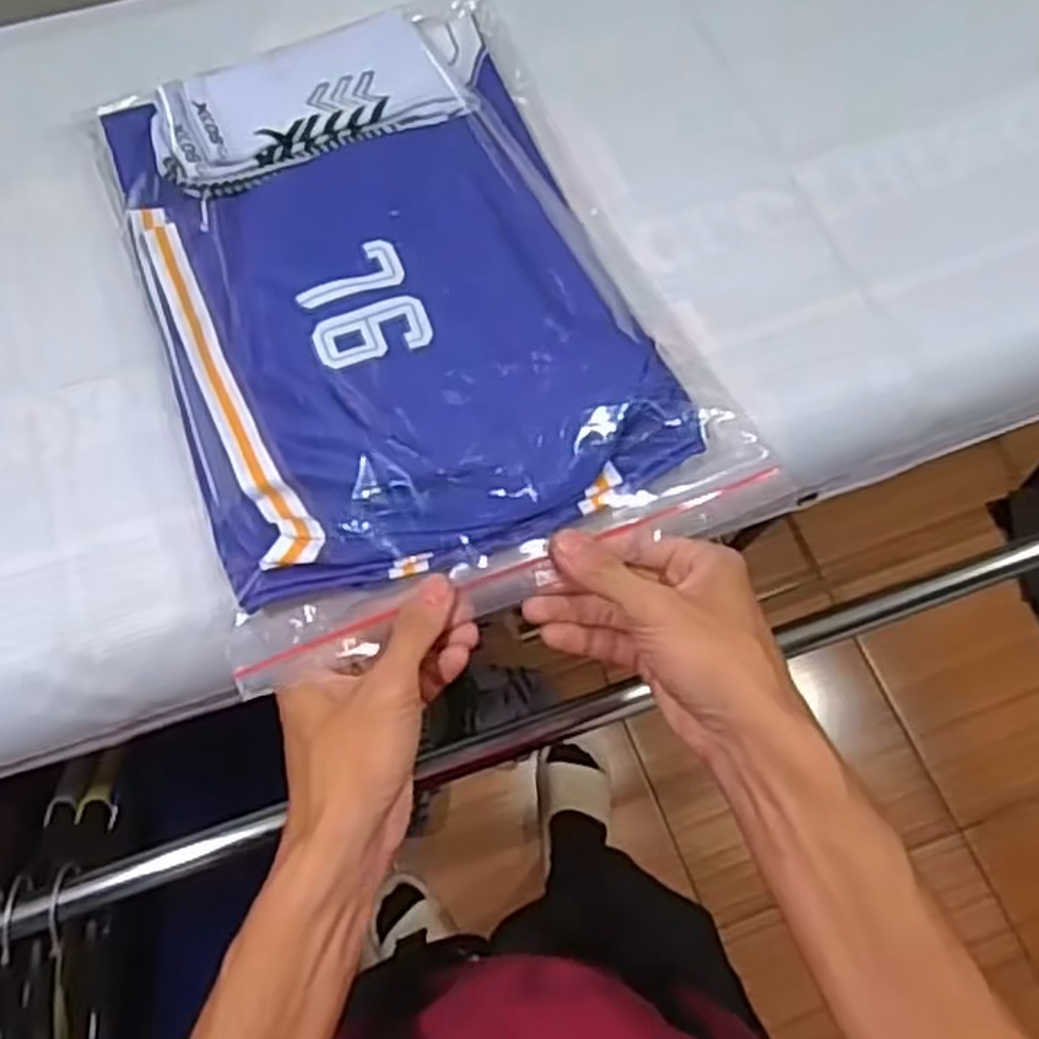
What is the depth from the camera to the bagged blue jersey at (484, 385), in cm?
53.9
